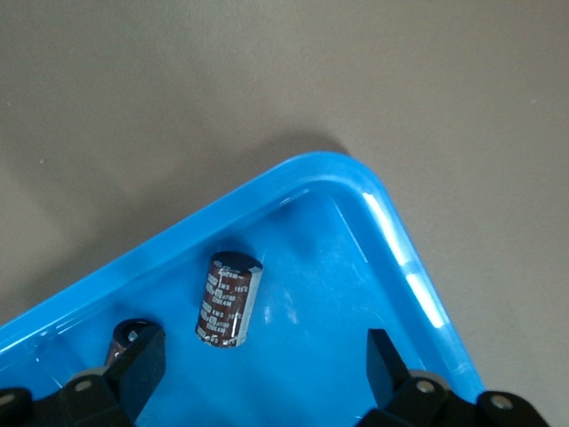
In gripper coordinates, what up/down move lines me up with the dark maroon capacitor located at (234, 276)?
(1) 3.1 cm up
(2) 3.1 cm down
(1) 3.1 cm up
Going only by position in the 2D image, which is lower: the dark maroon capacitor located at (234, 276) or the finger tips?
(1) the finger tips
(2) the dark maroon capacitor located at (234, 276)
(1) the finger tips
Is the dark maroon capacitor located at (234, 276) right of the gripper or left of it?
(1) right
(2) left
(2) left
